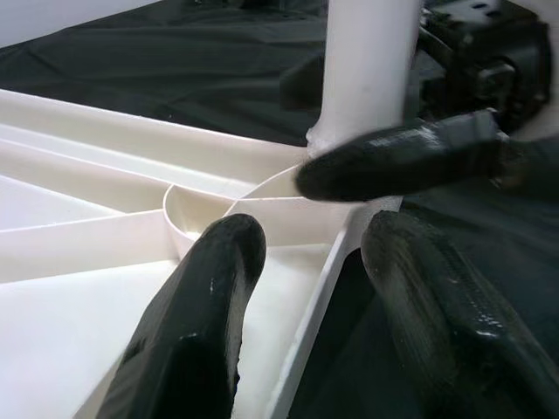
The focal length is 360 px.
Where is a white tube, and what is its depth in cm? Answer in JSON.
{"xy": [371, 38], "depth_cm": 10.9}
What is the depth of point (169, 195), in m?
0.149
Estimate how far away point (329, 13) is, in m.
0.115
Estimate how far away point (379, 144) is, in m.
0.103
